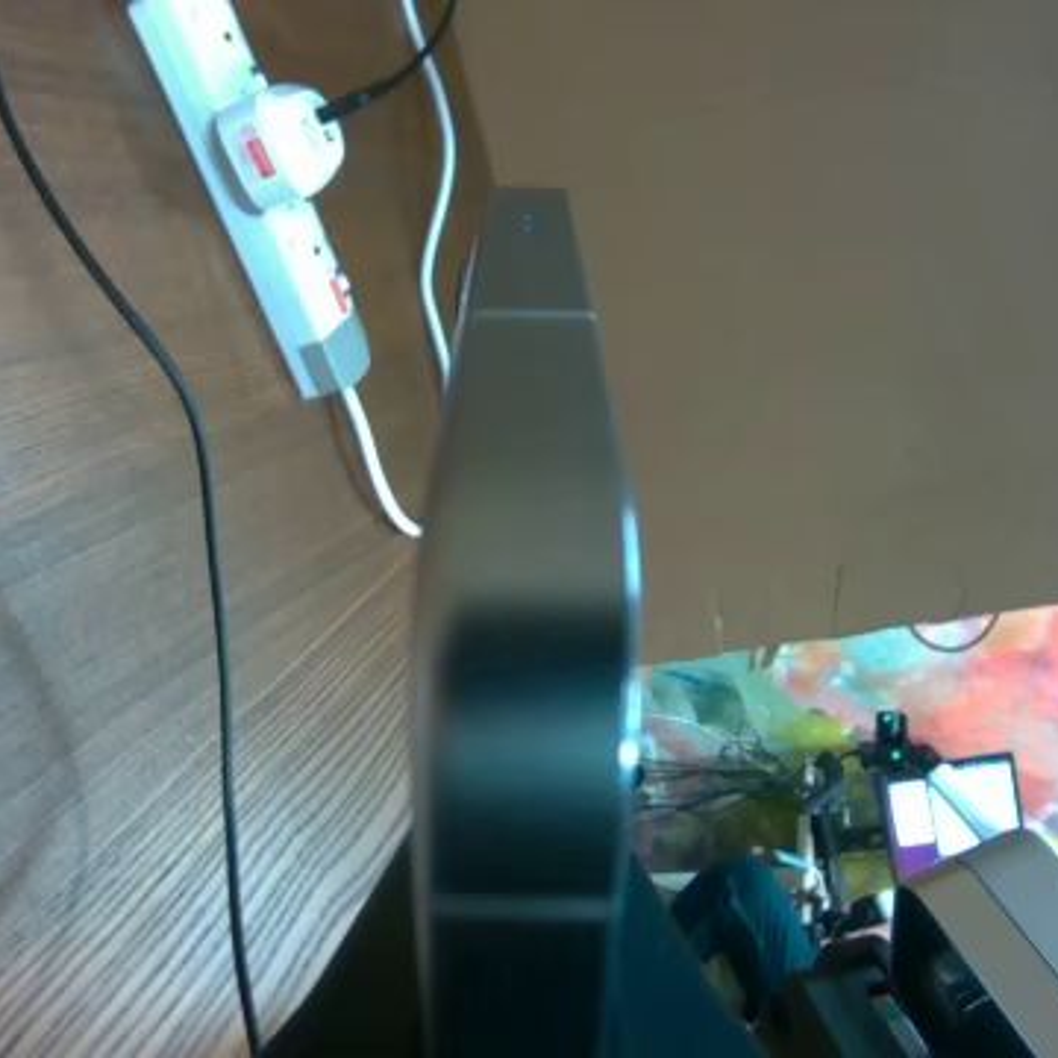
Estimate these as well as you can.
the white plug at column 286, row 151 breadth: 5.1 centimeters.
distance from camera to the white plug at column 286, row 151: 43.5 centimeters.
